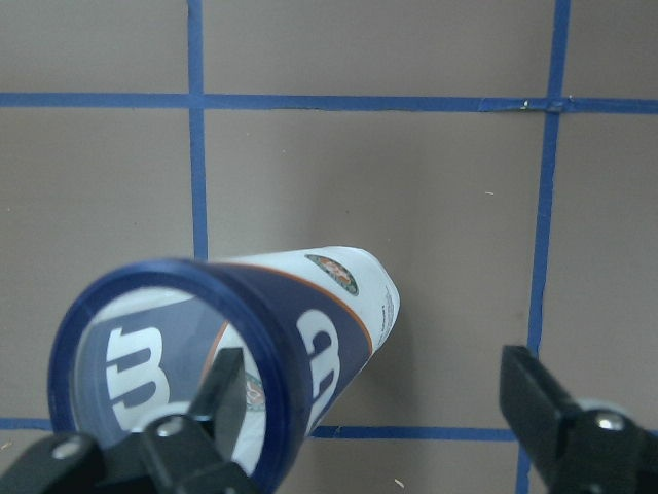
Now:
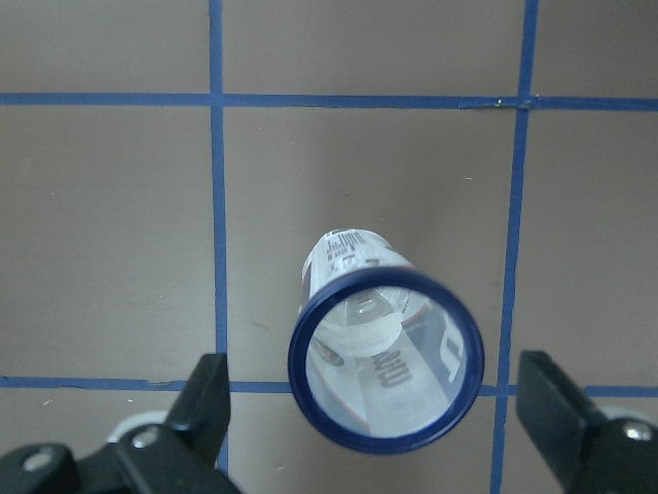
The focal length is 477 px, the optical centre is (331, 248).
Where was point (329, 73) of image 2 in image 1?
[327, 70]
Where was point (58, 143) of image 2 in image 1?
[15, 151]
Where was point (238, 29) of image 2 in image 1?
[221, 19]
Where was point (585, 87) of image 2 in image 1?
[626, 87]
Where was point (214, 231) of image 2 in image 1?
[194, 252]
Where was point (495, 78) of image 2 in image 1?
[520, 76]
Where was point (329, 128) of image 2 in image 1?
[327, 134]
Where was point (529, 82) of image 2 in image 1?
[561, 82]
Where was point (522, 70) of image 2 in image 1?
[553, 67]
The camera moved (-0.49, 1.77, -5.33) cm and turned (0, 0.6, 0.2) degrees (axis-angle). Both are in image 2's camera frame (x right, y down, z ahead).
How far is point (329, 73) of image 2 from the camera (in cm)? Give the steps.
In image 1: (327, 70)
Lens distortion: small
Without the rotation = (327, 70) rotated by (0, -0.6, -0.2) degrees = (321, 70)
Shift in x = 321 - 329 = -8 px, too small to triangulate
Depth: about 38.1 cm
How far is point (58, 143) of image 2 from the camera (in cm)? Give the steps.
In image 1: (15, 151)
Lens distortion: small
Without the rotation = (15, 151) rotated by (0, -0.6, -0.2) degrees = (7, 151)
Shift in x = 7 - 58 = -51 px
Pixels from centre = 7 - 331 = -324 px
Depth = (focal length * move right - pixels from centre * move ahead) / shift = (477 * (-0.49) - (-324) * (-5.33)) / (-51) = (-233.73 - 1726.92) / (-51) = -1960.65 / (-51) = 38.4 cm
